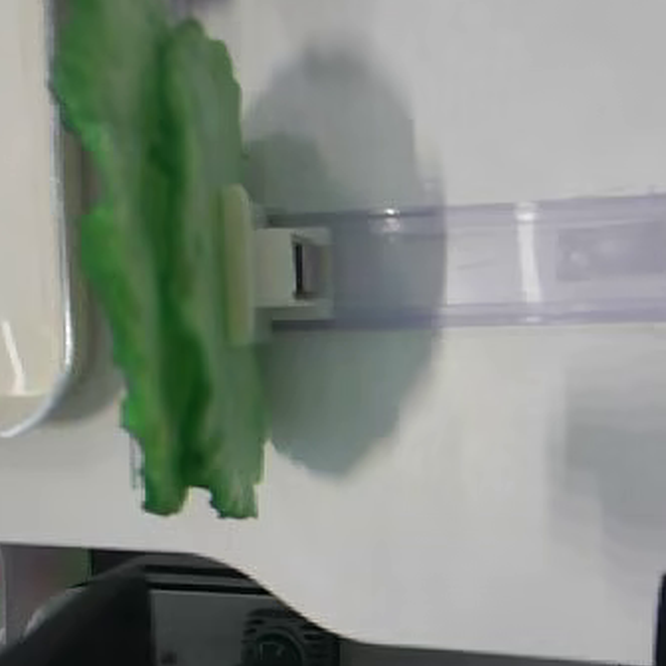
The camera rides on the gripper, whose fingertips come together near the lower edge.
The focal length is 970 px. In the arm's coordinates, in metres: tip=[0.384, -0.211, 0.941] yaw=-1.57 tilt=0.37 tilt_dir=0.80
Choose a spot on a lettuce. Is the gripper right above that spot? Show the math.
Lettuce: pixel (173, 289)
Spot straight below the gripper: (548, 458)
Gap right in the picture ~ -0.062 m
Gap up in the picture ~ 0.044 m
Picture right, in the arm's axes = (cos(yaw), sin(yaw)) = (cos(-1.57), sin(-1.57)) = (0.001, -1.000)
Picture up, in the arm's axes = (-sin(yaw), cos(yaw)) = (1.000, 0.001)
Move = gap right * picture right + gap up * picture up = -0.062 * (0.001, -1.000) + 0.044 * (1.000, 0.001) = (0.044, 0.062) m
Goal = tip + move = (0.384, -0.211) + (0.044, 0.062) = (0.428, -0.149) m
Length of the move = sqrt(0.044**2 + 0.062**2) = 0.076 m
Lined up (within 0.02 m)? 0.076 >= 0.02, so no
